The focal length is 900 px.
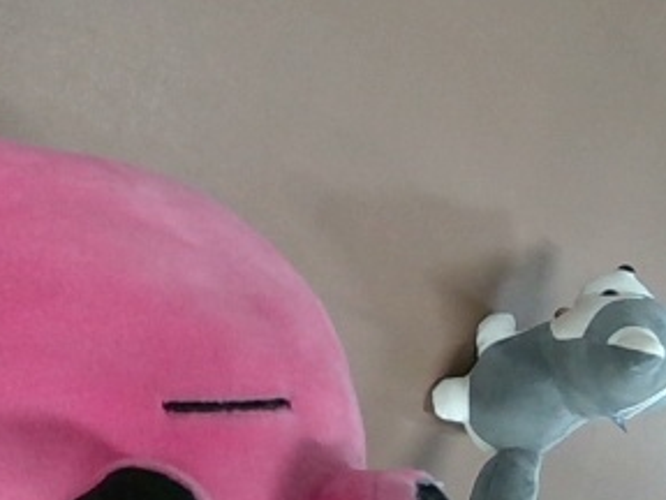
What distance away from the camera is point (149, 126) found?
22.09 inches

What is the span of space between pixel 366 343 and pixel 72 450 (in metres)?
0.59

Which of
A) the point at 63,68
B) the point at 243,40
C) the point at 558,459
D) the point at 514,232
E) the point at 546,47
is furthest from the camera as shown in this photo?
the point at 558,459

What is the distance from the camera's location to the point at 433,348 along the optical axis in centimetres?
79.6

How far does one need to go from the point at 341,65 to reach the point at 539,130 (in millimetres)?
226

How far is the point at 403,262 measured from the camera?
0.74 meters

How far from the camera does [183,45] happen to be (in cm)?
56.0

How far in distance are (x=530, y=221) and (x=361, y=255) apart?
192mm

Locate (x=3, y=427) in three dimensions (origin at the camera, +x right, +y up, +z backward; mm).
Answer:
(-62, -33, -162)

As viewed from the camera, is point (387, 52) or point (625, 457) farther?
point (625, 457)

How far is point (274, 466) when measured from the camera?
18.1cm

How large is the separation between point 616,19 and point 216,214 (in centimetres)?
67.5

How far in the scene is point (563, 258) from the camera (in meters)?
0.87

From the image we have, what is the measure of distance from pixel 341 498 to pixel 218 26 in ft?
1.44

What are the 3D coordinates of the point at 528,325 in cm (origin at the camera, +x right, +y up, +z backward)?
(18.1, -7.2, -87.3)

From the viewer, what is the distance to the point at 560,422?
2.579 feet

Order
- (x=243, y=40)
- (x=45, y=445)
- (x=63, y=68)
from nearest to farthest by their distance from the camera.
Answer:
1. (x=45, y=445)
2. (x=63, y=68)
3. (x=243, y=40)

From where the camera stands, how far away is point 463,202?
30.06 inches

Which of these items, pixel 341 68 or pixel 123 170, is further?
pixel 341 68

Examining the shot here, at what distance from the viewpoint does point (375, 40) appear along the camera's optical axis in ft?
2.15

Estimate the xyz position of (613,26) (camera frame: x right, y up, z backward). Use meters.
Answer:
(0.231, 0.184, -0.810)

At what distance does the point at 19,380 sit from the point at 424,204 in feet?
1.93

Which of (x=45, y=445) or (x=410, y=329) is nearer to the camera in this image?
(x=45, y=445)
